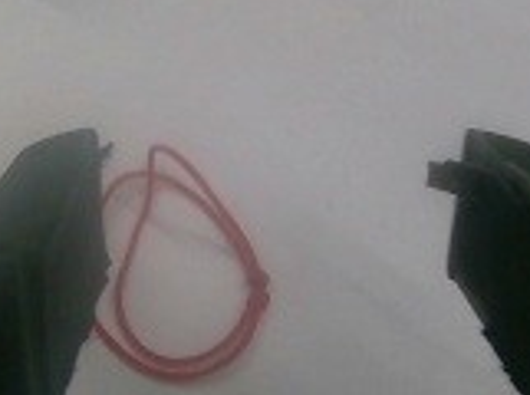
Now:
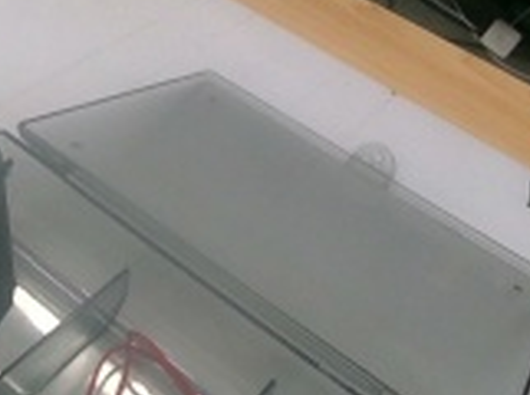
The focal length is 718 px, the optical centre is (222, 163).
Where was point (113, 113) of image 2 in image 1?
out of view
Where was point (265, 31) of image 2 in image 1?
out of view
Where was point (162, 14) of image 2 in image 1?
out of view
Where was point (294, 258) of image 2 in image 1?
out of view
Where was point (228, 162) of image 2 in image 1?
out of view
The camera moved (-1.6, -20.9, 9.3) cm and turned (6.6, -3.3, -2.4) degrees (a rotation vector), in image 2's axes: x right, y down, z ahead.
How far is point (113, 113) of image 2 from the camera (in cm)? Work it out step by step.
Same point in image 1: out of view, so can't triangulate
Depth by eye: about 30.6 cm
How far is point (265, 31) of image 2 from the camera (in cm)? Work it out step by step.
Same point in image 1: out of view, so can't triangulate
Depth by eye: about 38.2 cm
